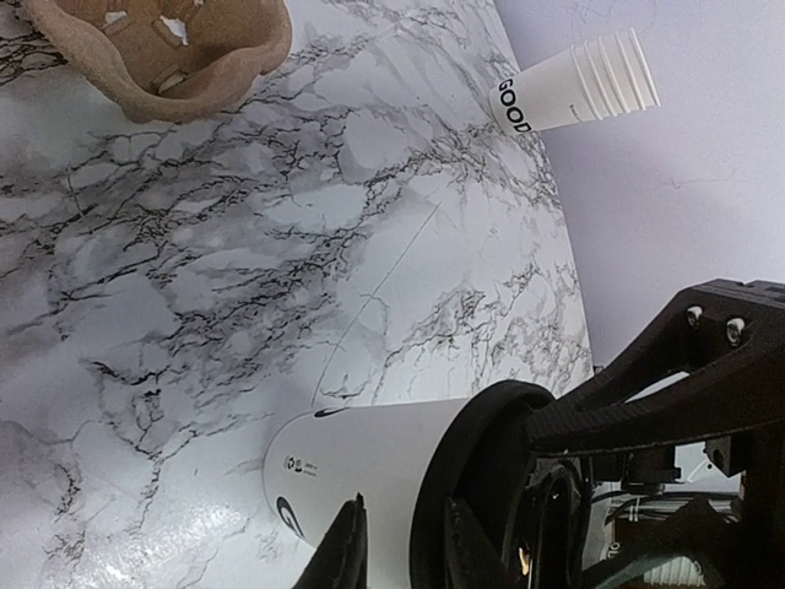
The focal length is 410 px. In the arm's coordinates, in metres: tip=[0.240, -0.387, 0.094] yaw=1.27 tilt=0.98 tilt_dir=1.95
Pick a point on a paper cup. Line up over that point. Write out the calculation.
Paper cup: at (331, 454)
Spot straight below the gripper: (404, 518)
Offset right in the image ~ 0.010 m (as if seen from straight overhead; perspective puts the point's pixel left of the landing spot)
Offset up in the image ~ 0.008 m
Image right, in the arm's axes = (cos(yaw), sin(yaw)) = (cos(1.27), sin(1.27)) = (0.296, 0.955)
Image up, in the arm's axes = (-sin(yaw), cos(yaw)) = (-0.955, 0.296)
Move = offset right * image right + offset up * image up = 0.010 * (0.296, 0.955) + 0.008 * (-0.955, 0.296) = (-0.005, 0.012) m
New position = tip + move = (0.240, -0.387) + (-0.005, 0.012) = (0.235, -0.375) m
Distance to move = sqrt((-0.005)**2 + 0.012**2) = 0.013 m
Already lined up (within 0.02 m)? 0.013 < 0.02, so yes
